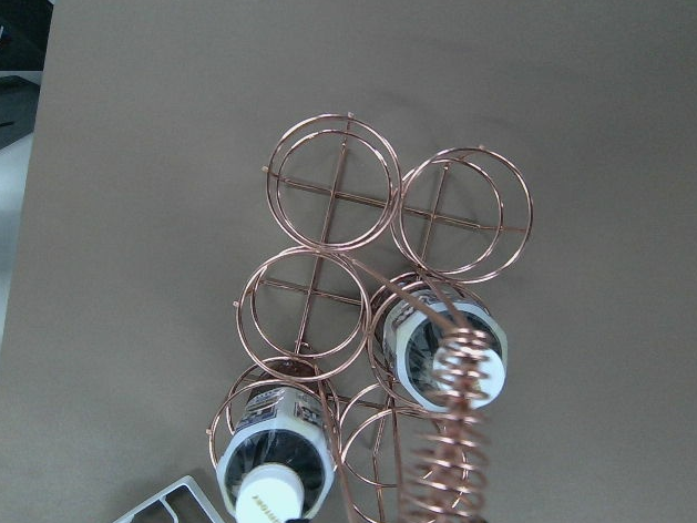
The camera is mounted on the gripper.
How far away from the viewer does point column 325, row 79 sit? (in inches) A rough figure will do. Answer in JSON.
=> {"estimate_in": 17}
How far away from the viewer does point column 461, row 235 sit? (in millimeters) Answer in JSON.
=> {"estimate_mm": 451}
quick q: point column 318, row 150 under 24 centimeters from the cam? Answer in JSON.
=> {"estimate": false}
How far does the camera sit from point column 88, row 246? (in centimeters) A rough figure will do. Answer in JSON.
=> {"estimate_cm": 44}
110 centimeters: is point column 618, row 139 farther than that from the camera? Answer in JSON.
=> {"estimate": false}
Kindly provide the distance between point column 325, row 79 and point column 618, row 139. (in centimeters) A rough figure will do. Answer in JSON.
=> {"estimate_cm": 26}
